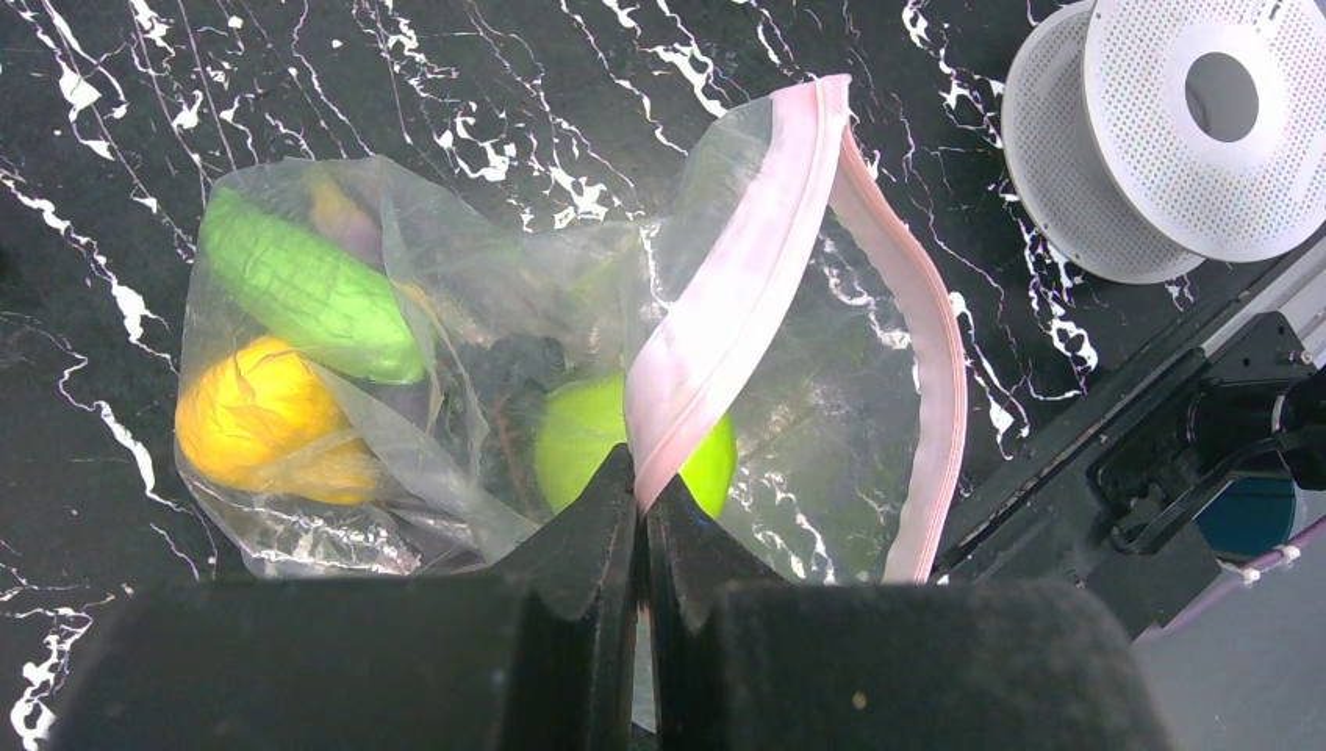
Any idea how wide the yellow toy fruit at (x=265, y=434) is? 6.1 centimeters
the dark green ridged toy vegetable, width 4.4 centimeters
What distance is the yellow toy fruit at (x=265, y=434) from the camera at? 27.2 centimeters
